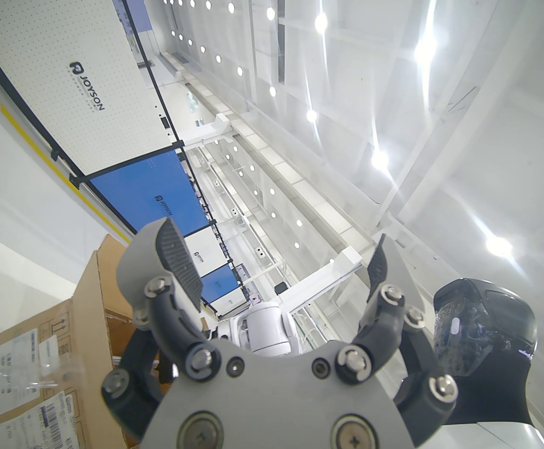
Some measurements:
Prompt: I want the one farther from the camera, the spot at (124, 120) or the spot at (94, 275). Tell me briefly.
Response: My answer is the spot at (124, 120).

Prompt: Please report the distance between the lens and the spot at (82, 210). Tell me briefly.
Response: 74.0 inches or so.

Prompt: Of the spot at (72, 414) and the spot at (153, 166), which has the smaller depth? Tell me briefly.
Response: Closer: the spot at (72, 414)

Prompt: Can you tell how far the spot at (465, 355) is from the camera? Tell me briefly.
Response: 13.4 inches or so.

Prompt: Estimate depth: the spot at (471, 386). Tell me briefly.
Response: Maybe 12.1 inches.

Prompt: How far is the spot at (471, 386) from the spot at (82, 210)? Tell me briefly.
Response: About 108.8 inches.

